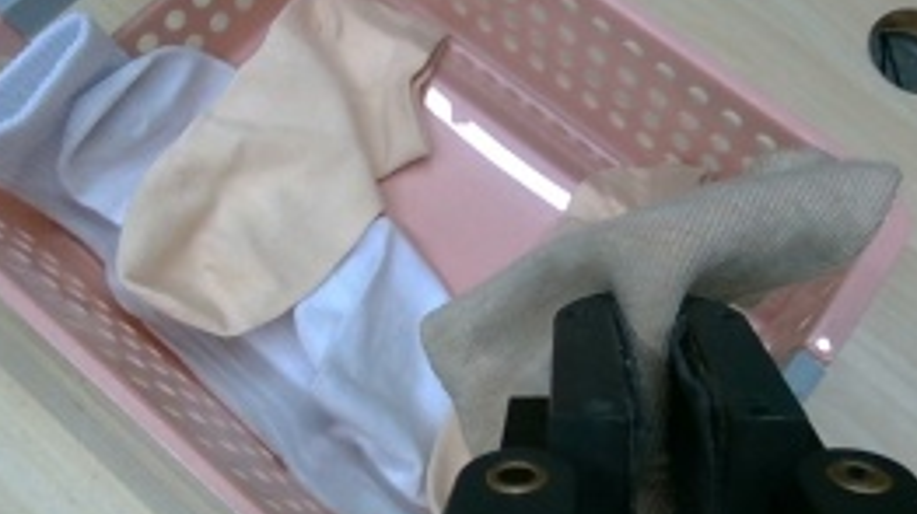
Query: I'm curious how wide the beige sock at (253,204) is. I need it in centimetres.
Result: 7.5 cm.
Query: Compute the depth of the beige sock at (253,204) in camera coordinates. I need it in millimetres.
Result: 305 mm.
